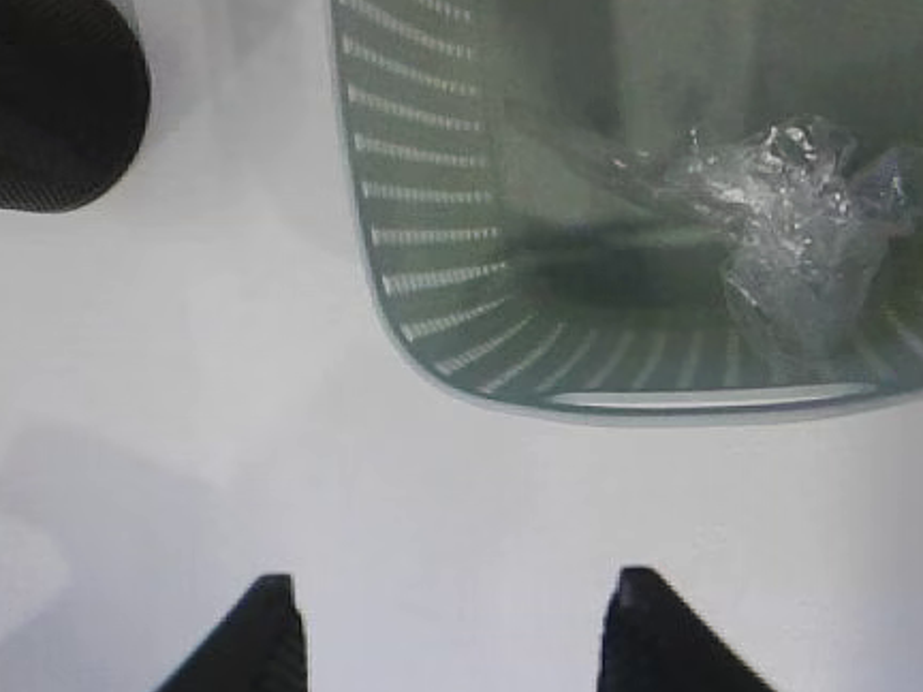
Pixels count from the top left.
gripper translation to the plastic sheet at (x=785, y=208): 0.08 m right, 0.01 m up, 0.14 m forward
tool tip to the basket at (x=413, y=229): 0.16 m
